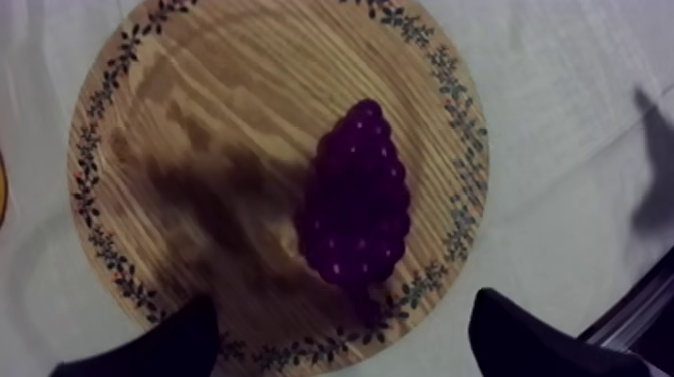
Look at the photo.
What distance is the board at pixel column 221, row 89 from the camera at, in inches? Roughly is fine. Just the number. 11
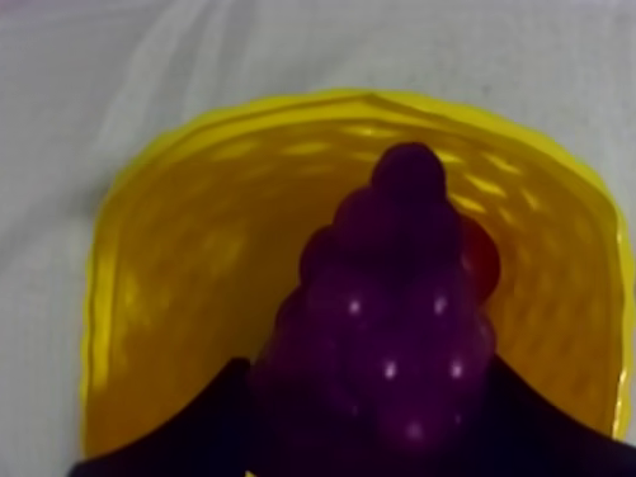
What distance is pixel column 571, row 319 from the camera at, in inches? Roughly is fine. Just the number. 7
